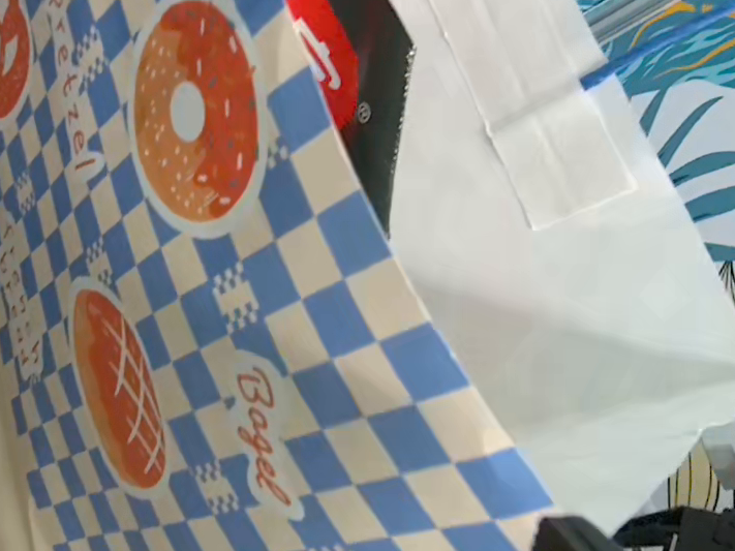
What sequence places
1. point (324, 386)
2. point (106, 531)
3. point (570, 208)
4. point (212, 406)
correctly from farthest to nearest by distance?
point (570, 208) → point (106, 531) → point (212, 406) → point (324, 386)

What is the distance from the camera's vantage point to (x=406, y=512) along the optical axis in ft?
0.480

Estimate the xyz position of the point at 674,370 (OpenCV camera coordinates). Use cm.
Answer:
(9.6, 2.6, 26.9)

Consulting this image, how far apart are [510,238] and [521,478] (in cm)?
17.9

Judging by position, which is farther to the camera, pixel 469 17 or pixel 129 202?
pixel 469 17

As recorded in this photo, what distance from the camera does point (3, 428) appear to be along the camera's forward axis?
23.9cm

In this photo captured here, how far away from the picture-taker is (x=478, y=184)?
1.001ft

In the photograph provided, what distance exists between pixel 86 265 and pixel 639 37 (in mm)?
925

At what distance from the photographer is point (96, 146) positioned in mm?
171

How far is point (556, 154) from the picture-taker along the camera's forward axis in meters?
0.288

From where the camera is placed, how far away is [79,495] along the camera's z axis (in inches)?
8.34

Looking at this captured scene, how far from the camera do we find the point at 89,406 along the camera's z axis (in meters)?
0.196

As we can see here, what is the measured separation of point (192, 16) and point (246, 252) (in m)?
0.050

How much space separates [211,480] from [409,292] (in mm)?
78

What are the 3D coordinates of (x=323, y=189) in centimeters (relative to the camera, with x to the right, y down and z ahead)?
(-0.9, -1.5, 12.8)

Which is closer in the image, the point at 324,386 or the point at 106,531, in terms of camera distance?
the point at 324,386

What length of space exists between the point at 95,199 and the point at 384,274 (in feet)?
0.300

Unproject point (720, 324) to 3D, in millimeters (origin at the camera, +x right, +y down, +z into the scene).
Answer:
(109, 11, 266)

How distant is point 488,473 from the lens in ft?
0.439

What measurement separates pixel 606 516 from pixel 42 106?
20.2 cm

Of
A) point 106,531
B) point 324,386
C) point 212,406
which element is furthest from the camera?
point 106,531

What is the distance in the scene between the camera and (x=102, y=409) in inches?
7.51
